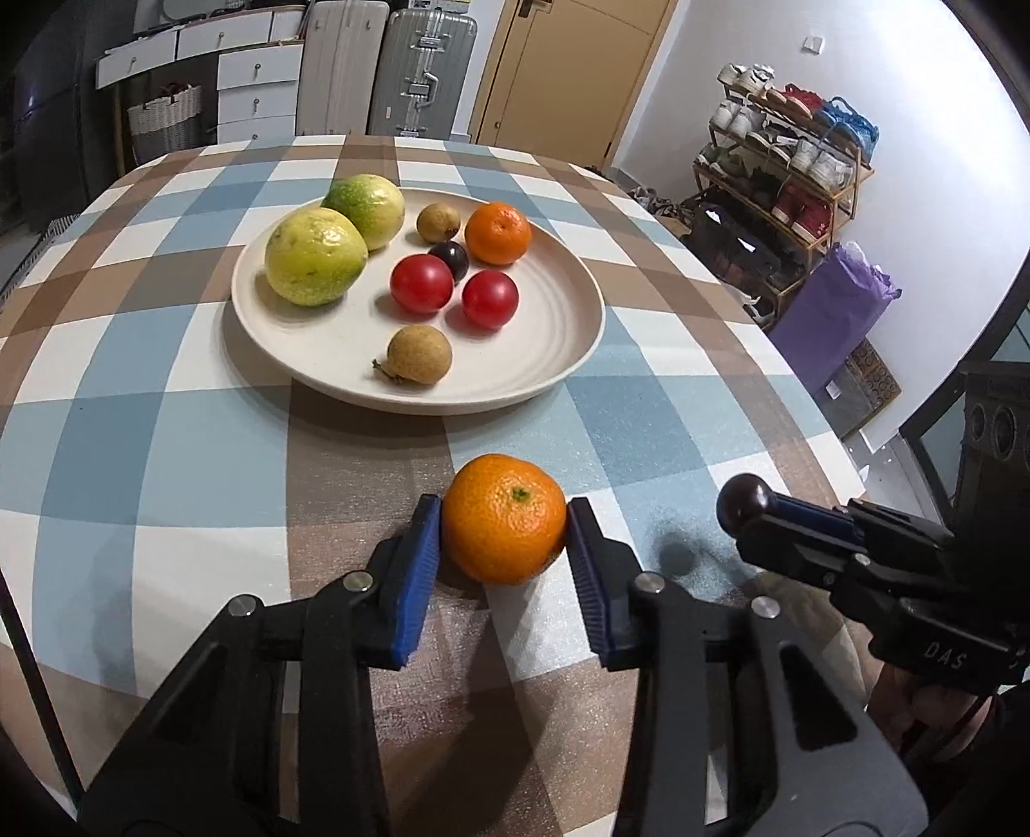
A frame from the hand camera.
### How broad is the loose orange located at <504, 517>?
3.7 centimeters

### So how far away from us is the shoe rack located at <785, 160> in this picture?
90.5 centimeters

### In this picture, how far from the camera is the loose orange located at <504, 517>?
10.6 centimeters

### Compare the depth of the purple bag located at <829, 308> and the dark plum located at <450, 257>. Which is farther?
the purple bag

